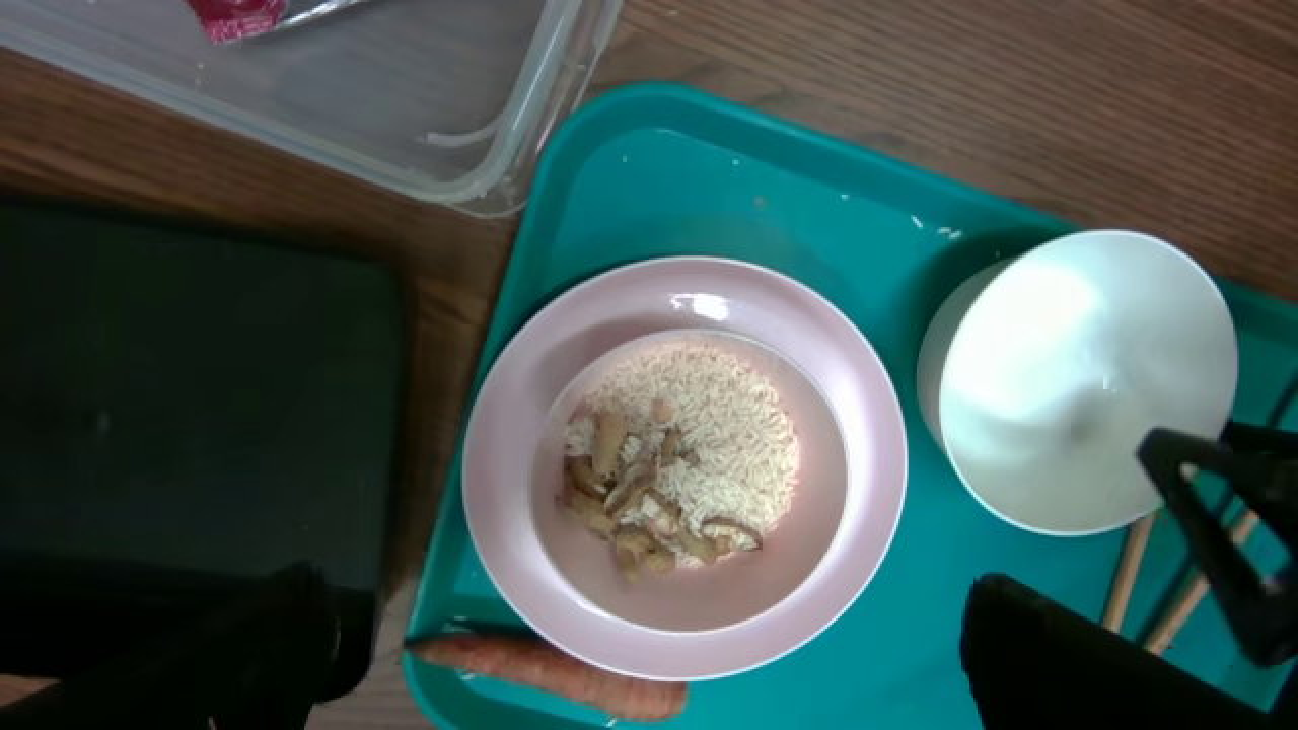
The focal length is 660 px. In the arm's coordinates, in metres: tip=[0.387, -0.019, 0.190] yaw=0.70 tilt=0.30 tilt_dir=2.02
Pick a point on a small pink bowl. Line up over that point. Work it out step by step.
Small pink bowl: at (700, 599)
Where the gripper would land: (615, 375)
Gap right in the picture ≈ 0.035 m
Gap up in the picture ≈ -0.091 m
Picture right, in the arm's axes = (cos(yaw), sin(yaw)) = (cos(0.70), sin(0.70)) = (0.765, 0.644)
Picture up, in the arm's axes = (-sin(yaw), cos(yaw)) = (-0.644, 0.765)
Move = gap right * picture right + gap up * picture up = 0.035 * (0.765, 0.644) + (-0.091) * (-0.644, 0.765) = (0.085, -0.047) m
New position = tip + move = (0.387, -0.019) + (0.085, -0.047) = (0.472, -0.066) m
Distance to move = sqrt(0.085^2 + (-0.047)^2) = 0.097 m
Lined up before moving (within 0.02 m)? 0.097 >= 0.02, so no
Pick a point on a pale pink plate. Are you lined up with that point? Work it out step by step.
Pale pink plate: at (723, 295)
Where the gripper would land: (615, 375)
Gap right in the picture ≈ 0.043 m
Gap up in the picture ≈ 0.034 m
Picture right, in the arm's axes = (cos(yaw), sin(yaw)) = (cos(0.70), sin(0.70)) = (0.765, 0.644)
Picture up, in the arm's axes = (-sin(yaw), cos(yaw)) = (-0.644, 0.765)
Move = gap right * picture right + gap up * picture up = 0.043 * (0.765, 0.644) + 0.034 * (-0.644, 0.765) = (0.011, 0.054) m
New position = tip + move = (0.387, -0.019) + (0.011, 0.054) = (0.398, 0.035) m
Distance to move = sqrt(0.011^2 + 0.054^2) = 0.055 m
Lined up (within 0.02 m)? 0.055 >= 0.02, so no
